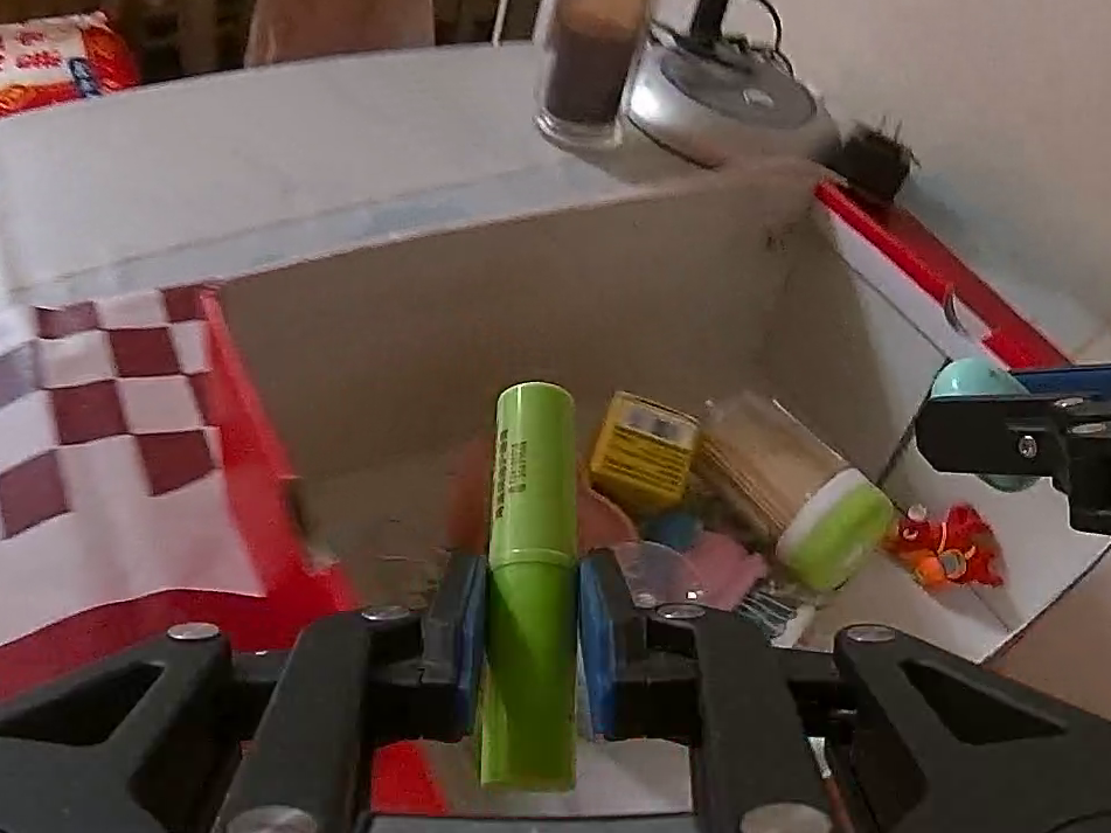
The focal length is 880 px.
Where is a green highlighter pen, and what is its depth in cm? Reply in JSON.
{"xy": [532, 519], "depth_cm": 15.4}
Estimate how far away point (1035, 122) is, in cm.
61.7
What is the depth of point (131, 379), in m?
0.352
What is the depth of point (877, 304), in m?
0.363
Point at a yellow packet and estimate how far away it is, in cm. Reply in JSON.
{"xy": [640, 449], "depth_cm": 29.1}
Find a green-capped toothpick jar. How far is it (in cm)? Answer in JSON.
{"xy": [810, 501], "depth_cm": 29.8}
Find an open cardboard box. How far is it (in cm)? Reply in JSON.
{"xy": [494, 297], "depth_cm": 33.0}
